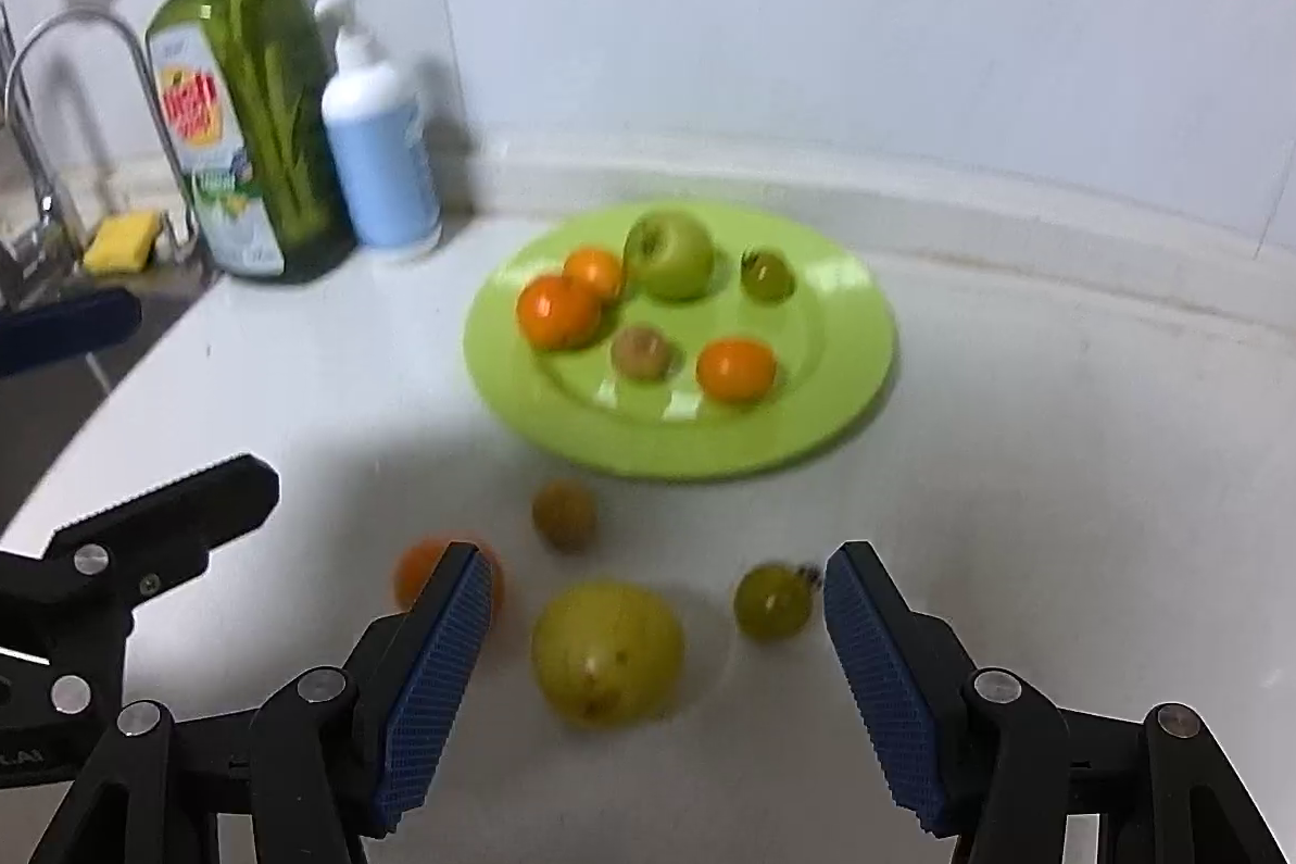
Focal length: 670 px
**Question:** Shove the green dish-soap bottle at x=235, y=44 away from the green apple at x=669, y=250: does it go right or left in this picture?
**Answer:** left

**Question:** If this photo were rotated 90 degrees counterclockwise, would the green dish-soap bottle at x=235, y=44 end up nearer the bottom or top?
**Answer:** bottom

